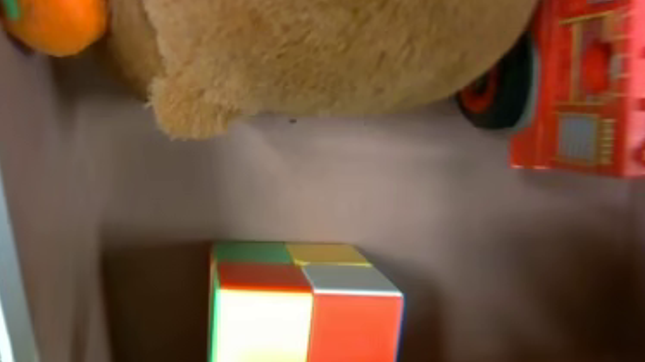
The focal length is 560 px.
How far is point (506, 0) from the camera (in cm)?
11.0
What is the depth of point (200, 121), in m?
0.123
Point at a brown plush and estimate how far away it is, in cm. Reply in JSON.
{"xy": [287, 16], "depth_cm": 10.4}
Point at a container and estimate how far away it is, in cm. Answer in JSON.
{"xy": [606, 342], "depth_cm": 21.1}
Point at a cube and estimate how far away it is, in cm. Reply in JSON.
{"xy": [307, 305], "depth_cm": 14.5}
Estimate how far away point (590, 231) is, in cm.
20.1
